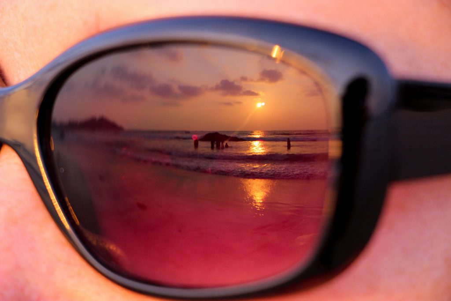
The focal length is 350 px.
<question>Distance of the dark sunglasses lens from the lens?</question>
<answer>Approximately 7.1 centimeters</answer>
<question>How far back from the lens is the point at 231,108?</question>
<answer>Approximately 6.4 centimeters</answer>
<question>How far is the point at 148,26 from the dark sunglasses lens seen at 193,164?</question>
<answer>Approximately 2.7 centimeters</answer>
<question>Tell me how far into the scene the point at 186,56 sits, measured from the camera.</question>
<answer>Approximately 6.3 centimeters</answer>
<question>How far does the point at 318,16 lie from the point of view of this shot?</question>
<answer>Approximately 5.8 centimeters</answer>
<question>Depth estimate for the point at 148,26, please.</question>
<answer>Approximately 6.2 centimeters</answer>
